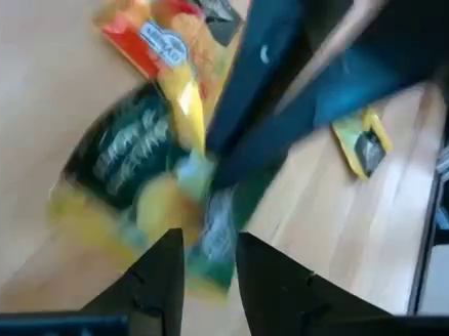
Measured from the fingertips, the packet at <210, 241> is 0.002 m away.
